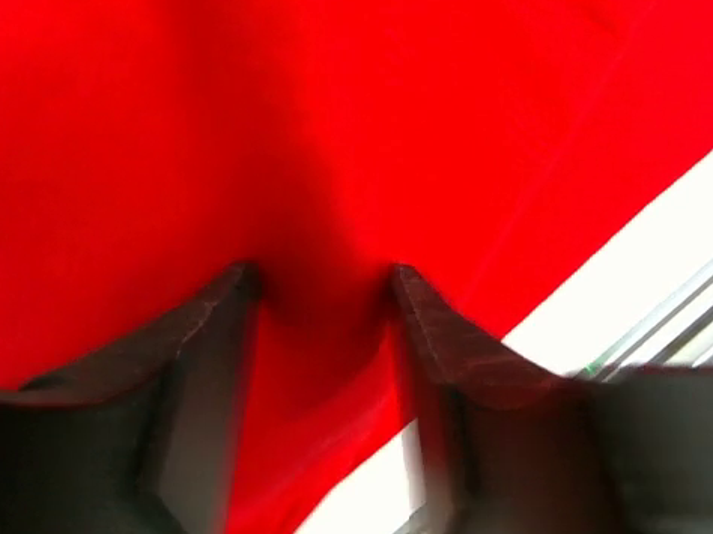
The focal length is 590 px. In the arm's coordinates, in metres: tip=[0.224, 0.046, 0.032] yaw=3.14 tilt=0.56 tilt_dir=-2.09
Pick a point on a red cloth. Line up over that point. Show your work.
Red cloth: at (163, 63)
Spot straight below the gripper: (320, 274)
Gap right in the image ~ -0.032 m
Gap up in the image ~ 0.052 m
Image right, in the arm's axes = (cos(yaw), sin(yaw)) = (cos(3.14), sin(3.14)) = (-1.000, 0.002)
Image up, in the arm's axes = (-sin(yaw), cos(yaw)) = (-0.002, -1.000)
Move = gap right * image right + gap up * image up = -0.032 * (-1.000, 0.002) + 0.052 * (-0.002, -1.000) = (0.032, -0.052) m
New position = tip + move = (0.224, 0.046) + (0.032, -0.052) = (0.256, -0.006) m
Length of the move = sqrt(0.032**2 + (-0.052)**2) = 0.061 m
Already lined up (within 0.02 m)? 0.061 >= 0.02, so no
